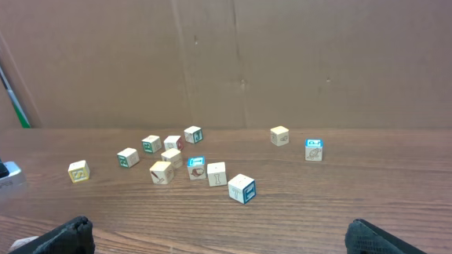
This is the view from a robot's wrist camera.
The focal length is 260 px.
Suppose the photo is turned upside down. Does the printed cube @ (242, 183) end up nearer the bottom than the green-faced cube @ (151, 143)?
No

Would a leftward swipe starting at the green-faced cube @ (151, 143), as seen by the camera, head toward the printed cube @ (242, 183)?
No

Of the statements the green-faced cube @ (151, 143) is nearer or the printed cube @ (242, 183) is nearer, regarding closeness to the lens, which one holds?
The printed cube is nearer

Stitching this image onto the right end of a panorama, would the green-faced cube @ (151, 143) sit nearer the stitch line than the far edge?
Yes

Of the statements the printed cube @ (242, 183) is nearer or the green-faced cube @ (151, 143) is nearer, regarding closeness to the lens, which one holds?
The printed cube is nearer

